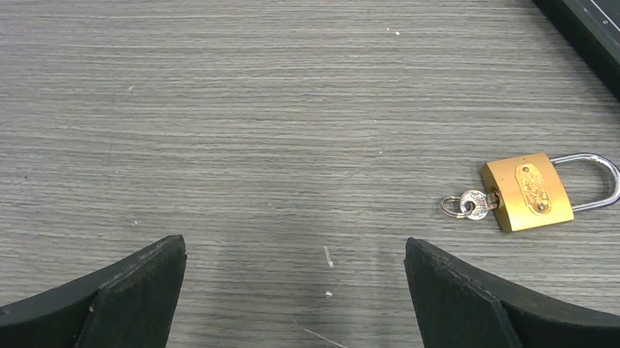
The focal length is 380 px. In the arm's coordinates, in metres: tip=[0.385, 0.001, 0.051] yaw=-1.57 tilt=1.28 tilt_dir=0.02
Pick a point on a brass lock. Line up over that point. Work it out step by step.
Brass lock: pixel (525, 197)
Where the gripper would land: (298, 267)
Error right in the picture ≈ 0.109 m
Error up in the picture ≈ 0.029 m
Picture right, in the arm's axes = (cos(yaw), sin(yaw)) = (cos(-1.57), sin(-1.57)) = (0.001, -1.000)
Picture up, in the arm's axes = (-sin(yaw), cos(yaw)) = (1.000, 0.001)
Move = error right * picture right + error up * picture up = 0.109 * (0.001, -1.000) + 0.029 * (1.000, 0.001) = (0.029, -0.109) m
Target = tip + move = (0.385, 0.001) + (0.029, -0.109) = (0.414, -0.108) m
Distance to move = sqrt(0.029^2 + (-0.109)^2) = 0.113 m
Lined up before moving (within 0.02 m)? 0.113 >= 0.02, so no
